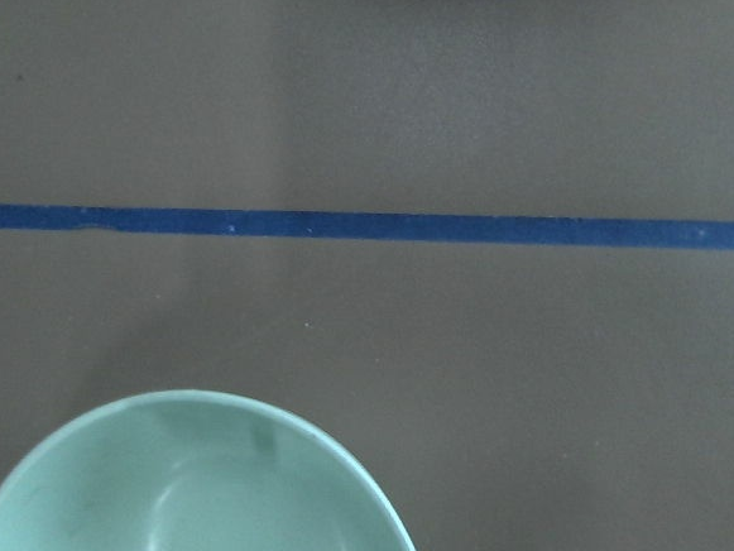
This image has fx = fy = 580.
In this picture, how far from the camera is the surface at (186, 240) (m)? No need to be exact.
0.22m

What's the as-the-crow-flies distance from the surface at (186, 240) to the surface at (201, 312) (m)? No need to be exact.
0.03m

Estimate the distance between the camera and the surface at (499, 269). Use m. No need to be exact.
0.21m

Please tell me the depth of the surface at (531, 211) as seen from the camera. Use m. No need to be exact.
0.21m

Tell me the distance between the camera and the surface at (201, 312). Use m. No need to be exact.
0.22m

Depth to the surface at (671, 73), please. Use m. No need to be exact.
0.21m

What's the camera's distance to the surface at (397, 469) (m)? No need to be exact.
0.21m

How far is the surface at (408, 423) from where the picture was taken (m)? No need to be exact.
0.21m

